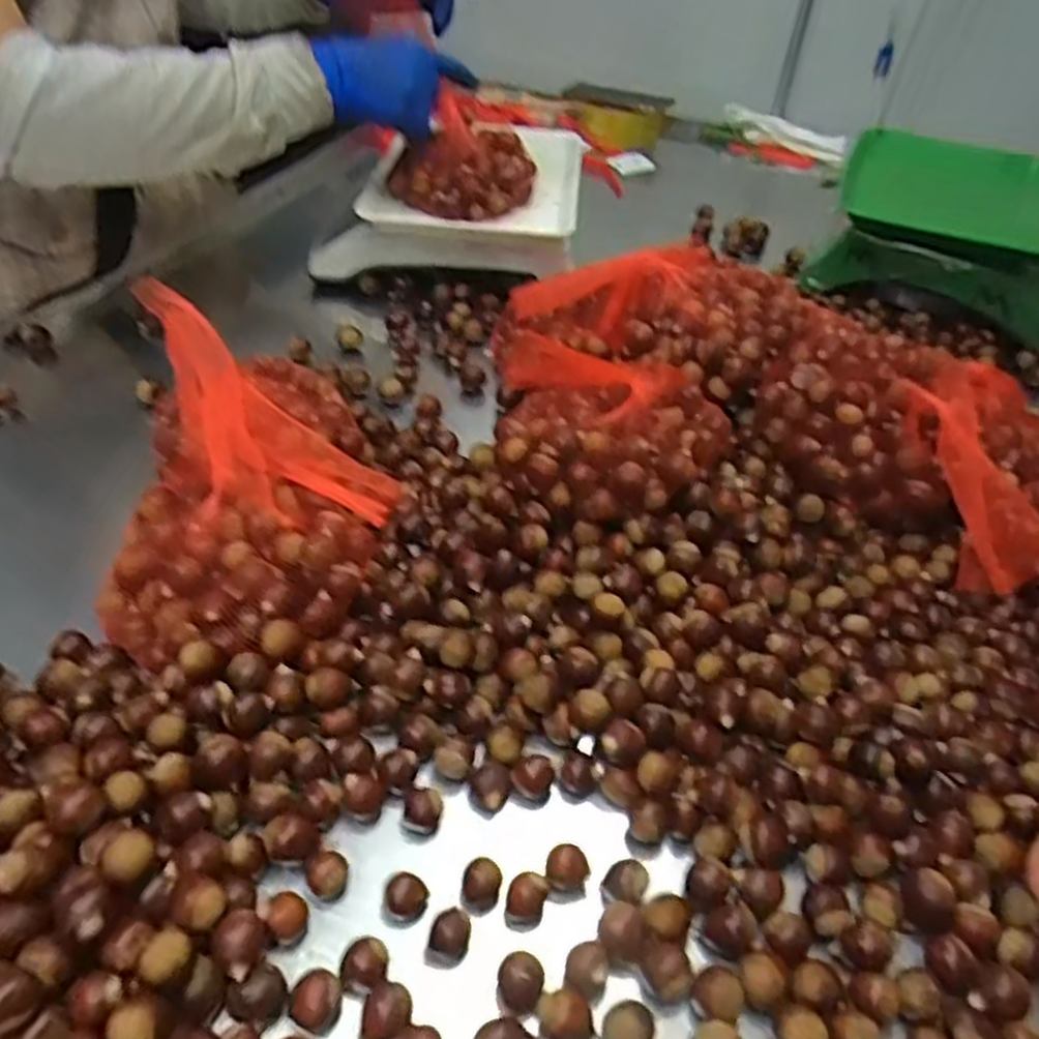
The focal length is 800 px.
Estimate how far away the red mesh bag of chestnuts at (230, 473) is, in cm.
51.0
